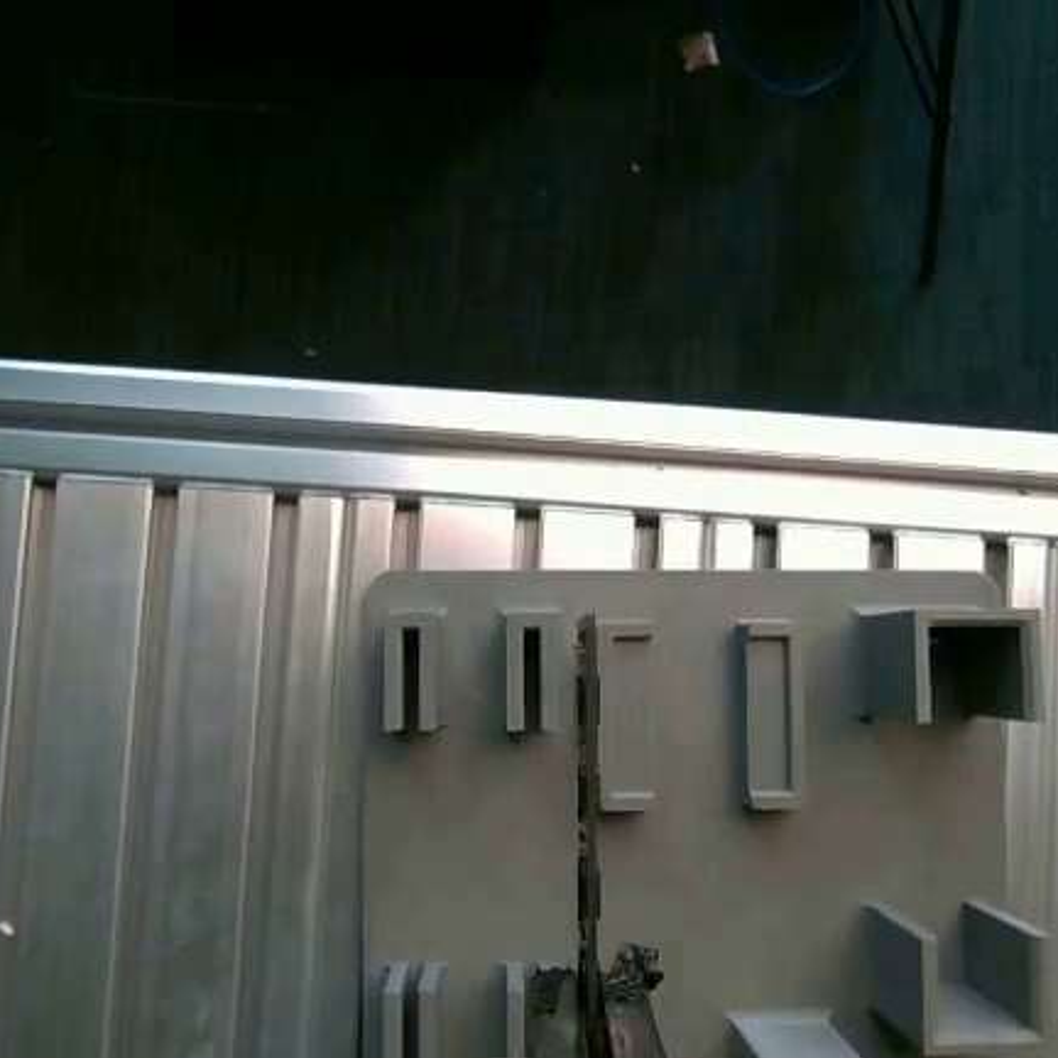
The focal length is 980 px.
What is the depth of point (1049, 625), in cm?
32.3
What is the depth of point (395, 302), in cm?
111.7
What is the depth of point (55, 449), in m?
0.31
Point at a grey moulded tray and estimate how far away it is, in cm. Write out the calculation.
Pixel: (802, 833)
Edge pixels: (366, 850), (1003, 846)
Apparent size = sqrt((1003 - 366)^2 + (850 - 846)^2) = 637 px
Real size: about 20.4 cm
Distance from the camera = focal length * real size / apparent size = 980 * 20.4 / 637 = 31.4 cm
